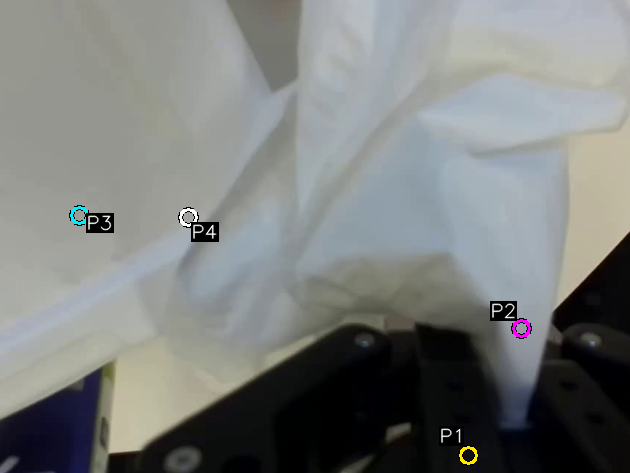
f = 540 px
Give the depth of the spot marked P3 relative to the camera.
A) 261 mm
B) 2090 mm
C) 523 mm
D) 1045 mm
A
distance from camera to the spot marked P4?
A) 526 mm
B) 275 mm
B
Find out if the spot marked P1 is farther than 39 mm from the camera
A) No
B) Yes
B
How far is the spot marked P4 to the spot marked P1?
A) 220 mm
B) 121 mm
A
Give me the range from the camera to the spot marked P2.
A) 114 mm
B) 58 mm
A
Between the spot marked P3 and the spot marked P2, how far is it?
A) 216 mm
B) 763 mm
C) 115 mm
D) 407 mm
A
